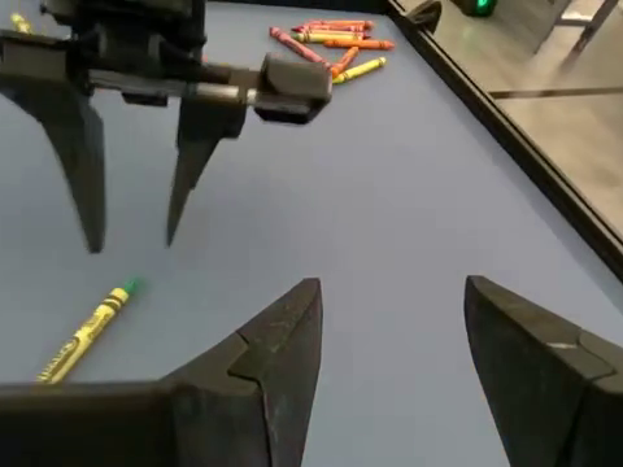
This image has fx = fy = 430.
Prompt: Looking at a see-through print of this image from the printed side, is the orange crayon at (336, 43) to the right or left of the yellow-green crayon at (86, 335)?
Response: right

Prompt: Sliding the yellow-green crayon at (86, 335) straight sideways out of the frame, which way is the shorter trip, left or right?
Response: left

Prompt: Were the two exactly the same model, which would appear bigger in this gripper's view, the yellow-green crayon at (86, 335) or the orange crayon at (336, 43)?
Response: the yellow-green crayon

